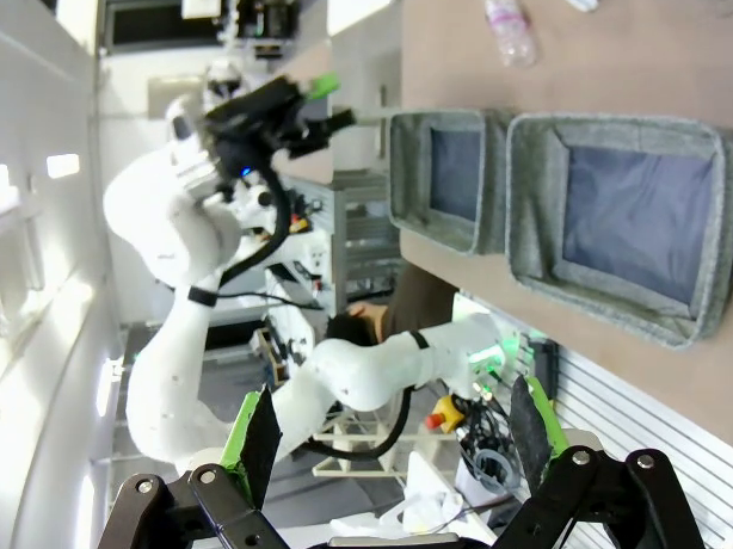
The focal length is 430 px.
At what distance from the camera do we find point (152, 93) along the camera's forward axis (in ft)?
16.73

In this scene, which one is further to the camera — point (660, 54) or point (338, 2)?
point (338, 2)

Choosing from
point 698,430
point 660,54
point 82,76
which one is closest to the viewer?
point 660,54

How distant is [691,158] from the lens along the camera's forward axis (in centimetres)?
36.0

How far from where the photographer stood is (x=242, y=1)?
13.757 feet

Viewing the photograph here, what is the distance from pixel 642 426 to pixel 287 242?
1655mm

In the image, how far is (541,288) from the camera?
0.53m

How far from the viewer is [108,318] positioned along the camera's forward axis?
4766mm

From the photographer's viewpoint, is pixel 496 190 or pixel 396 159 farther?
pixel 396 159

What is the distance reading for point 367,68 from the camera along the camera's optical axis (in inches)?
54.49

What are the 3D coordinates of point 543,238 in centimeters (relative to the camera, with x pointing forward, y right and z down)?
(56.1, 24.0, -5.0)

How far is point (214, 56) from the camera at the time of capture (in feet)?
17.35

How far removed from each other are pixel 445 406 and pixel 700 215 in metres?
0.83

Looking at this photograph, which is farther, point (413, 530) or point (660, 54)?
point (413, 530)

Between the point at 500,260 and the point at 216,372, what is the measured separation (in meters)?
4.56

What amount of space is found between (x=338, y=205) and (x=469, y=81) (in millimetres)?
1183

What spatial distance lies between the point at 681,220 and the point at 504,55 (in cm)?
34.9

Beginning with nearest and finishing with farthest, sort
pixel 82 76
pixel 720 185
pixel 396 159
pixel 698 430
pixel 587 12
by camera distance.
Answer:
1. pixel 720 185
2. pixel 587 12
3. pixel 698 430
4. pixel 396 159
5. pixel 82 76

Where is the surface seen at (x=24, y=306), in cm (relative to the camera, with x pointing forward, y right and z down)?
(236.0, -235.6, 20.4)

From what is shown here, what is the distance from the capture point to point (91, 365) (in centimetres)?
374.5

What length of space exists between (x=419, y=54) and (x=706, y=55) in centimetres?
60.2

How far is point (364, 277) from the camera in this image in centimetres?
223.6

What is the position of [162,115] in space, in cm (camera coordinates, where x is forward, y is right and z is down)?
(526.6, -276.8, -217.9)
